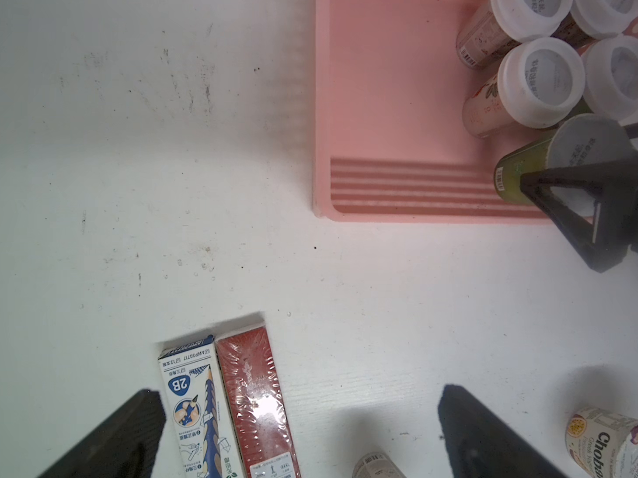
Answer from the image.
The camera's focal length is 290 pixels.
| TCP to the Chobani cup located at 630,452 along tool axis | 10.4cm |
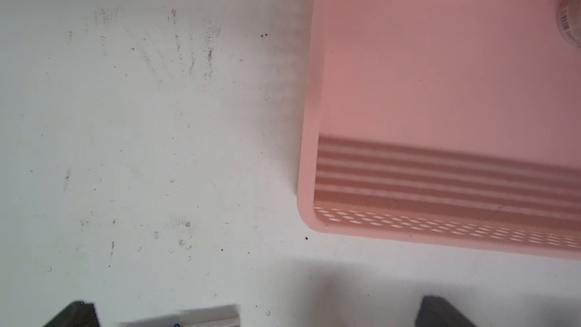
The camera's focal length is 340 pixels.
| TCP to the pink basket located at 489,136 along tool axis | 21.5cm |
